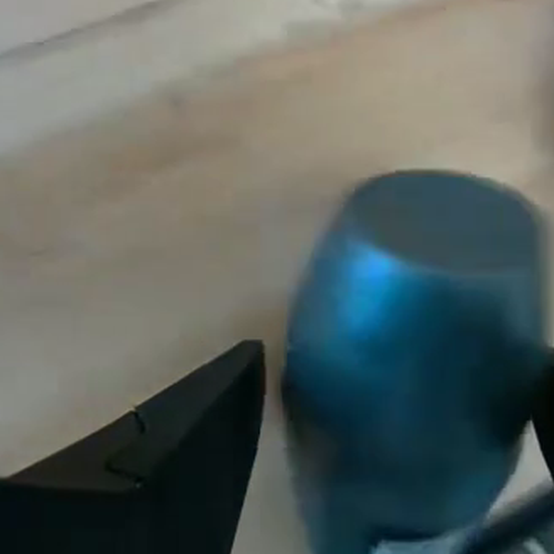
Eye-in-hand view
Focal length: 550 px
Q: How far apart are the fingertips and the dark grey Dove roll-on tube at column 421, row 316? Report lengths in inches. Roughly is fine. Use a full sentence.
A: Measured at the fingertips, my distance to the dark grey Dove roll-on tube at column 421, row 316 is 1 inch.
